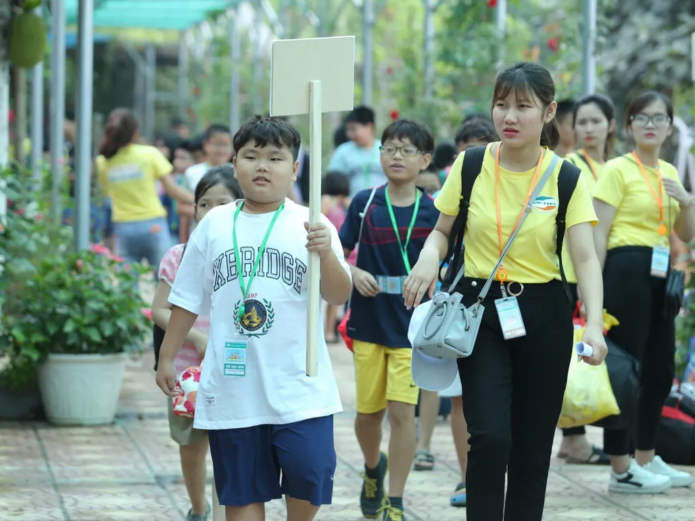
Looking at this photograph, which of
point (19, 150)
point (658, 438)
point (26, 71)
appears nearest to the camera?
point (658, 438)

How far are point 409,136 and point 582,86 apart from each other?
22.8ft

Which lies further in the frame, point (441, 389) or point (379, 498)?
point (379, 498)

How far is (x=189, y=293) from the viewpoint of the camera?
778cm

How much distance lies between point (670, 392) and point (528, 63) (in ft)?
16.2

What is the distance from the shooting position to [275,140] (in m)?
7.59

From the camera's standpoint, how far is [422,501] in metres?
11.3

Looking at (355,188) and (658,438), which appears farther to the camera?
(355,188)

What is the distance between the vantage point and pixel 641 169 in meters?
11.4

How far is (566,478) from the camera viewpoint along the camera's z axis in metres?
12.3

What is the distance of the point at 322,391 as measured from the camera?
7508 mm

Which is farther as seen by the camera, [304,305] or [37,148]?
[37,148]

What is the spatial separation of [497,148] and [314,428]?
4.11 feet

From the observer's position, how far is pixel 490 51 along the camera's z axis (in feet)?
83.3

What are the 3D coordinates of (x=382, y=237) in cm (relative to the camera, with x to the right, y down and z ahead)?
(15, -10, 1062)

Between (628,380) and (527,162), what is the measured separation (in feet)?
10.4

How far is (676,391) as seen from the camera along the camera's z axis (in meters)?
13.3

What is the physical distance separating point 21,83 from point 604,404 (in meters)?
8.77

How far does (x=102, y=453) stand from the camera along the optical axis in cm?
1319

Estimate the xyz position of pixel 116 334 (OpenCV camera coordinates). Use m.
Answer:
(-1.39, 0.45, 14.52)

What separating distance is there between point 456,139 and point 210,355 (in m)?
5.02

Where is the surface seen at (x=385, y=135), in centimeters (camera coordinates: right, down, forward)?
(17, -56, 1083)

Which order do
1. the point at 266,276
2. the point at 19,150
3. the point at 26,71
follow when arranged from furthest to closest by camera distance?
the point at 26,71
the point at 19,150
the point at 266,276
